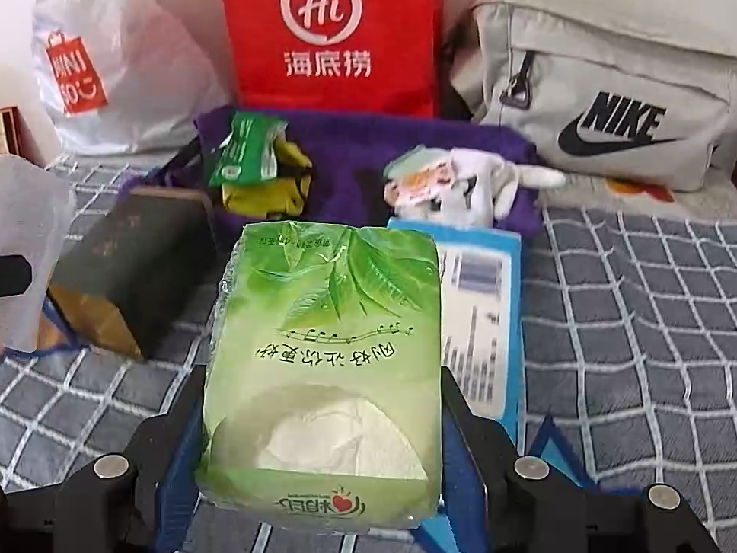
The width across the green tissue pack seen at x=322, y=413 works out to 5.3 centimetres.
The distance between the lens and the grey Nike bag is 38.9 centimetres.
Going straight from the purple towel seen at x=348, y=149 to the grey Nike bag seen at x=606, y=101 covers 28.0 centimetres.
